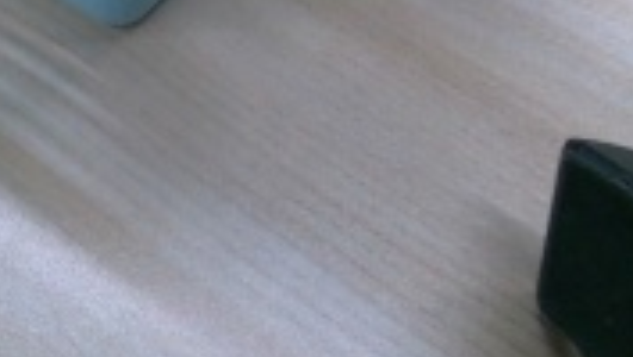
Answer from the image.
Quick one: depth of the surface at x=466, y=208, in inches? 4.5 in.
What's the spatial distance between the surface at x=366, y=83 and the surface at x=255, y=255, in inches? Just about 1.3 in.
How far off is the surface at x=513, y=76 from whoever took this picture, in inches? The depth is 4.9 in.
